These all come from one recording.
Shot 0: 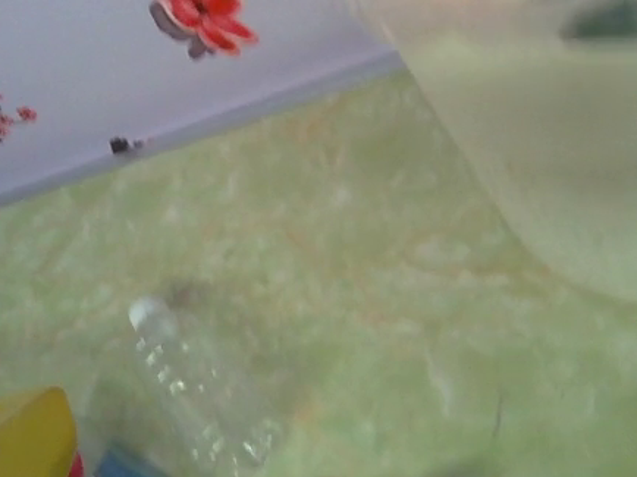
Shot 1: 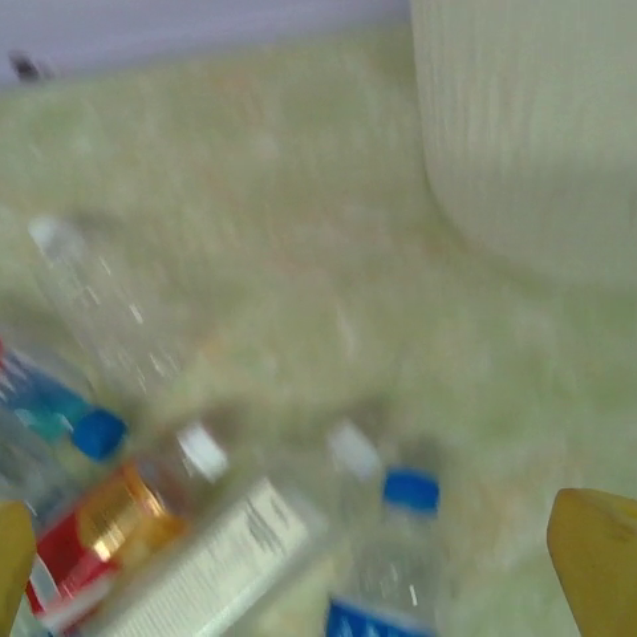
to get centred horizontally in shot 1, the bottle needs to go right.
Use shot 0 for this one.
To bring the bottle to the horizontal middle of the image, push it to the right.
